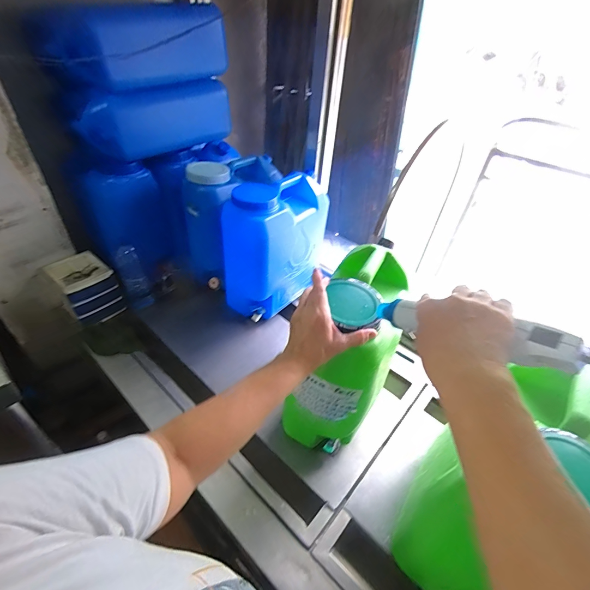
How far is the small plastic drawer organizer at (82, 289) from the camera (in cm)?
103.3
